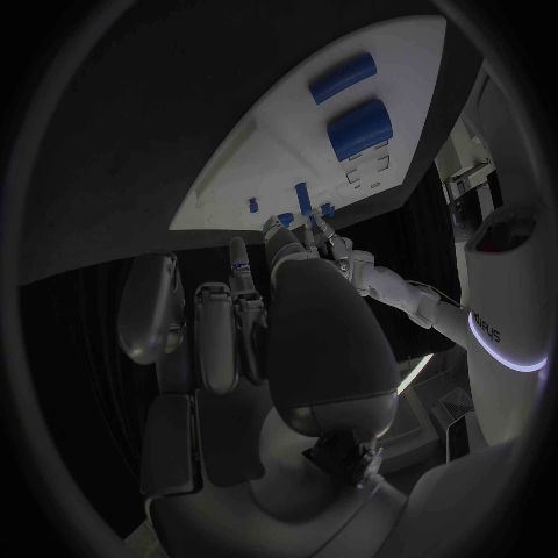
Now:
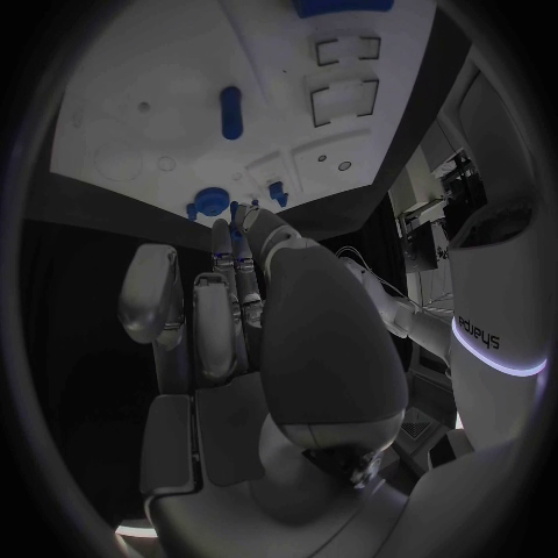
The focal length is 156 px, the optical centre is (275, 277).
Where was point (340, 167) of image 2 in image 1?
[371, 186]
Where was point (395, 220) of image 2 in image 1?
[442, 185]
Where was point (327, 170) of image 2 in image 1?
[362, 190]
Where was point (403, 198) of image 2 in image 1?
[449, 163]
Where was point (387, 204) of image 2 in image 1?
[433, 172]
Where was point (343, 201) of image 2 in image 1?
[380, 197]
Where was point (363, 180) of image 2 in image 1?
[393, 185]
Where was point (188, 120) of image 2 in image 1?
[275, 198]
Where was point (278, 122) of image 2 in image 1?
[326, 180]
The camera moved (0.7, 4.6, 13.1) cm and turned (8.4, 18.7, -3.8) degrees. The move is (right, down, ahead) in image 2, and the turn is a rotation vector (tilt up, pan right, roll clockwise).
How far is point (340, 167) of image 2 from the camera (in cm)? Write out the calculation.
In image 1: (371, 186)
Lens distortion: too large to triangulate
Depth by eye ≈ 22.4 cm
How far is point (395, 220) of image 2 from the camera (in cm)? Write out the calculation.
In image 1: (442, 185)
Lens distortion: too large to triangulate
Depth by eye ≈ 131.2 cm
